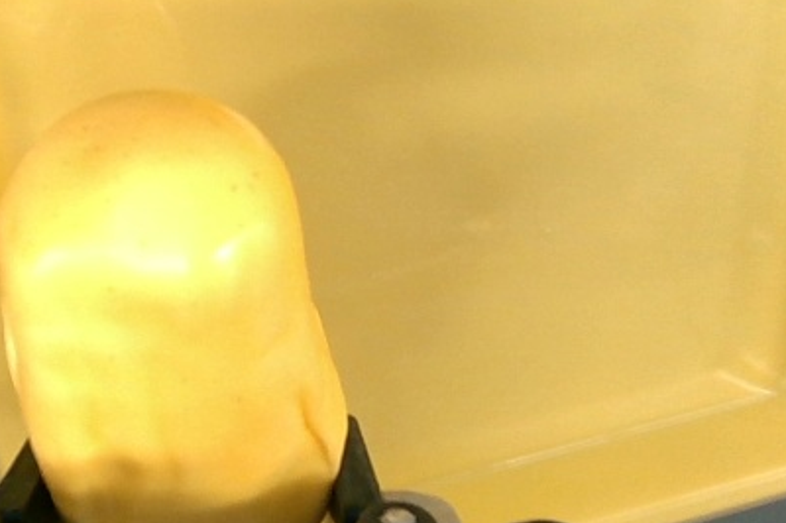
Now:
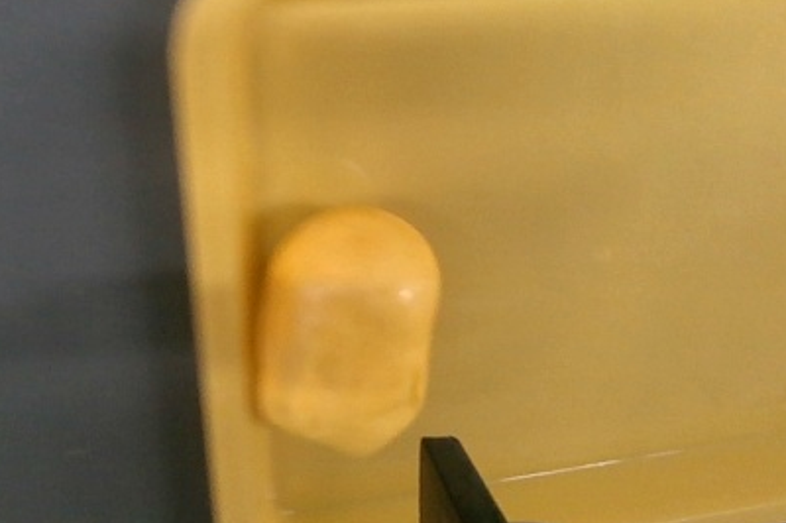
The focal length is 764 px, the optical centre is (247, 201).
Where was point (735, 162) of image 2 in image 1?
[625, 99]
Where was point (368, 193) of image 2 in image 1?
hidden
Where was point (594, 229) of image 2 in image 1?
[462, 193]
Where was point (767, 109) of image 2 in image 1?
[656, 31]
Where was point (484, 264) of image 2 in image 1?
[331, 247]
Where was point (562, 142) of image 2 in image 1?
[407, 92]
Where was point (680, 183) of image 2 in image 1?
[561, 130]
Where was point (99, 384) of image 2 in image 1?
out of view
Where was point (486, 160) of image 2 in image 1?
[313, 121]
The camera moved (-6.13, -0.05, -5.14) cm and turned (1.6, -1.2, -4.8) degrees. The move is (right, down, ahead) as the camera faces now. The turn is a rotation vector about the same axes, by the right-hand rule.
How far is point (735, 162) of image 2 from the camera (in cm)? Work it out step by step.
Match in image 1: (625, 99)
Lens distortion: small
Corrected for the turn = (625, 99) rotated by (-1.6, 1.2, 4.8) degrees = (650, 153)
Parallax in x = 650 - 735 = -85 px
Pixels from centre = 650 - 247 = 403 px
Depth = (focal length × move right - pixels from centre × move ahead) / parallax = (764 × (-6.13) - 403 × (-5.14)) / (-85) = (-4683.32 - (-2071.42)) / (-85) = -2611.9 / (-85) = 30.7 cm
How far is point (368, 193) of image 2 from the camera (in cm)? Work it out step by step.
Match in image 1: hidden, so can't triangulate
Depth ≈ 27.6 cm
